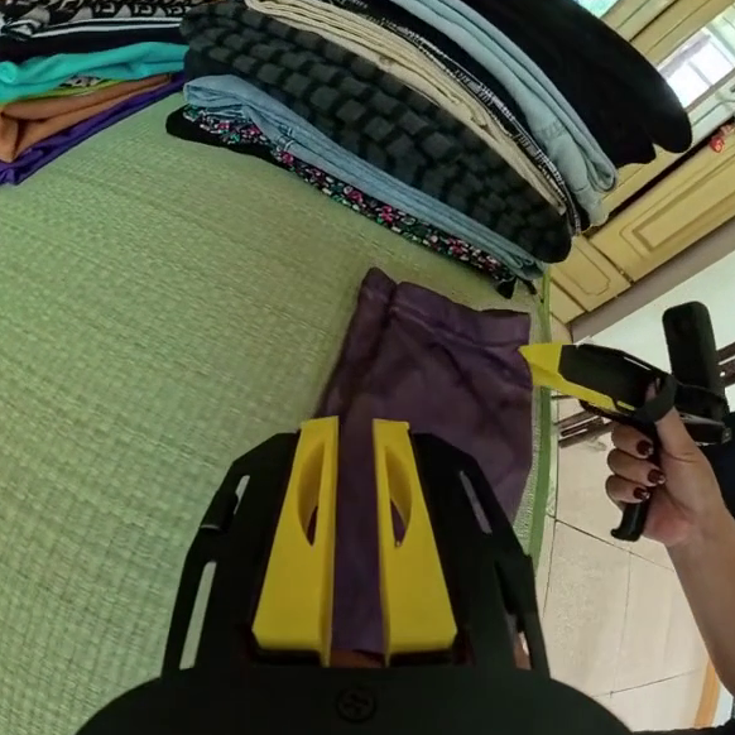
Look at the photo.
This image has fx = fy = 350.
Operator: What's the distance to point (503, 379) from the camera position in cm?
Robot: Around 37.0 centimeters.
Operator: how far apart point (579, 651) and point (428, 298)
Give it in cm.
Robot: Just about 178.9 centimeters.
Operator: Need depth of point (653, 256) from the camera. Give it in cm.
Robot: Roughly 149.4 centimeters from the viewpoint.
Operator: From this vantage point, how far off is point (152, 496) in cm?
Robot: That's 21.4 centimeters.
